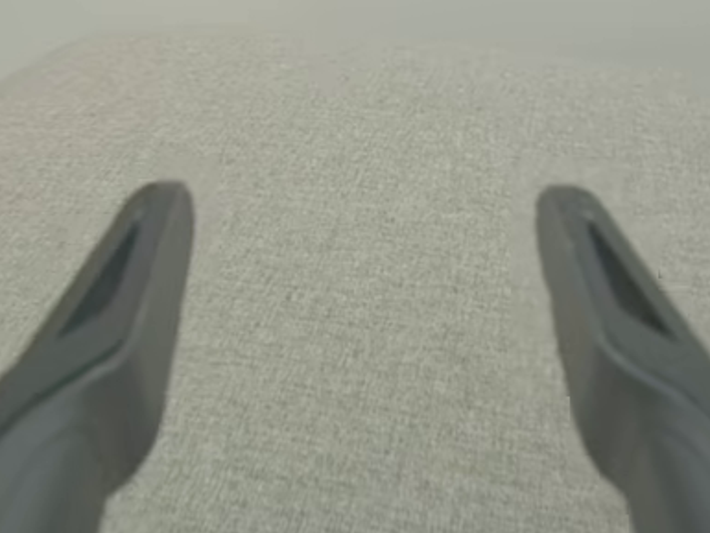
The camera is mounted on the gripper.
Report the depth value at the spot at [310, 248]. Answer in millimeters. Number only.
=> 311
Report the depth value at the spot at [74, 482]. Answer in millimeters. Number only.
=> 75
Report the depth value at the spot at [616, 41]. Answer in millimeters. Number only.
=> 737
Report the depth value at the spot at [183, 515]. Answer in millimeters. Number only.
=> 231
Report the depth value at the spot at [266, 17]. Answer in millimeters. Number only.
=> 832
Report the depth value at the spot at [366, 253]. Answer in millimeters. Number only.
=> 308
